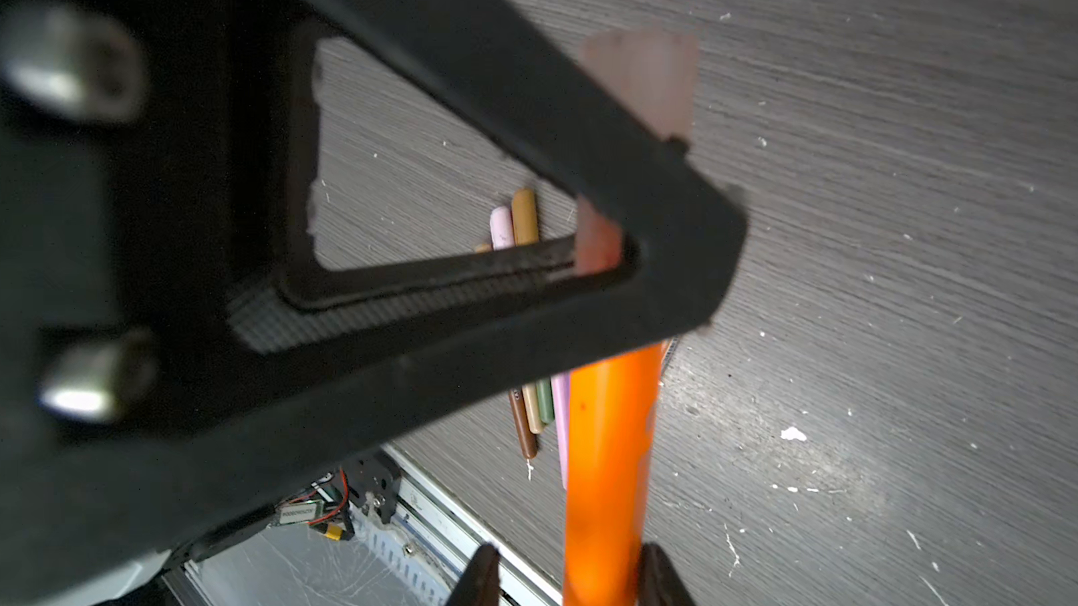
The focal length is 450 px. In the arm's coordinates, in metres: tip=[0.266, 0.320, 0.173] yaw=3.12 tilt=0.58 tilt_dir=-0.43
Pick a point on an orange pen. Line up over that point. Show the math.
Orange pen: pixel (597, 515)
Going straight down, the gripper lands at: (582, 564)
Error right in the image ≈ 0.010 m
Error up in the image ≈ 0.022 m
Image right, in the arm's axes = (cos(yaw), sin(yaw)) = (cos(3.12), sin(3.12)) = (-1.000, 0.022)
Image up, in the arm's axes = (-sin(yaw), cos(yaw)) = (-0.022, -1.000)
Move = error right · image right + error up · image up = 0.010 · (-1.000, 0.022) + 0.022 · (-0.022, -1.000) = (-0.010, -0.022) m
New position = tip + move = (0.266, 0.320) + (-0.010, -0.022) = (0.256, 0.298) m
Length of the move = √((-0.010)² + (-0.022)²) = 0.024 m
Lined up to begin with (within 0.02 m)? 0.024 ≥ 0.02, so no
